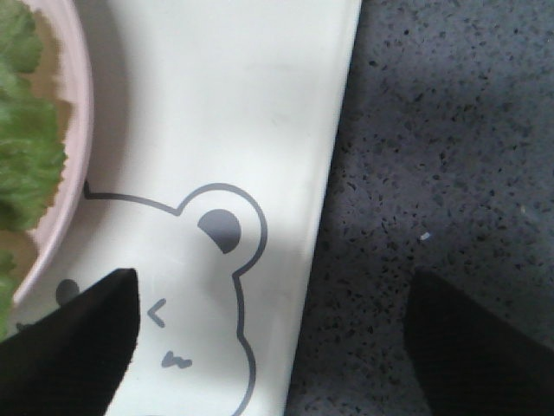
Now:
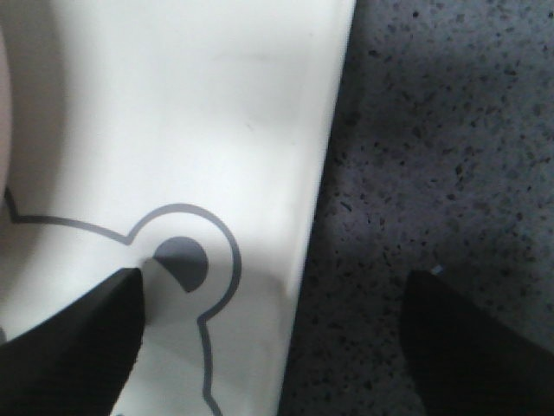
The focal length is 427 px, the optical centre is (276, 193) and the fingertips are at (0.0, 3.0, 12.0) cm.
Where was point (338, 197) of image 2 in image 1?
[345, 178]
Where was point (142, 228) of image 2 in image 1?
[188, 202]
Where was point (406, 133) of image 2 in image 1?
[399, 127]
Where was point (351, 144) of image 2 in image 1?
[355, 135]
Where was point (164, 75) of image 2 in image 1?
[206, 82]
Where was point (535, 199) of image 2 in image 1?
[505, 179]
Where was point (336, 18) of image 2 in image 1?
[342, 36]
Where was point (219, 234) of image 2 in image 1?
[249, 207]
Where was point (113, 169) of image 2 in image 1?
[166, 156]
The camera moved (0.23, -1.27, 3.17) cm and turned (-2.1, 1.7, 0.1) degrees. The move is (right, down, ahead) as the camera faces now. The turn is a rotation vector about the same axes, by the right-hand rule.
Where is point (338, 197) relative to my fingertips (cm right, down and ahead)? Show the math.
In image 1: (345, 178)
Lens distortion: small
Without the rotation = (345, 178) rotated by (2.1, -1.7, -0.1) degrees = (332, 162)
Shift in y = 162 - 197 = -35 px
Pixels from centre = 162 - 193 = -31 px
Depth = (focal length × move down - pixels from centre × move ahead) / shift = (427 × (-1.27) - (-31) × 3.17) / (-35) = (-542.29 - (-98.27)) / (-35) = -444.02 / (-35) = 12.7 cm
Right of the camera = (x - centre x) × depth / focal length = (338 - 276) × 12.7 / 427 = 1.8 cm
Down from the camera = (y - centre y) × depth / focal length = (197 - 193) × 12.7 / 427 = 0.1 cm
From the fingertips = (right, down, depth) - fingertips = (1.8, 0.1, 12.7) - (0.0, 3.0, 12.0) = (1.8, -2.9, 0.7) cm
Between the fingers? no
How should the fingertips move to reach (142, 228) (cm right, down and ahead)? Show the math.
In image 1: (188, 202)
Lens distortion: small
Without the rotation = (188, 202) rotated by (2.1, -1.7, -0.1) degrees = (175, 187)
Shift in y = 187 - 228 = -41 px
Pixels from centre = 187 - 193 = -6 px
Depth = (focal length × move down - pixels from centre × move ahead) / shift = (427 × (-1.27) - (-6) × 3.17) / (-41) = (-542.29 - (-19.02)) / (-41) = -523.27 / (-41) = 12.8 cm
Right of the camera = (x - centre x) × depth / focal length = (142 - 276) × 12.8 / 427 = -4.0 cm
Down from the camera = (y - centre y) × depth / focal length = (228 - 193) × 12.8 / 427 = 1.0 cm
From the fingertips = (right, down, depth) - fingertips = (-4.0, 1.0, 12.8) - (0.0, 3.0, 12.0) = (-4.0, -2.0, 0.8) cm
Between the fingers? maybe
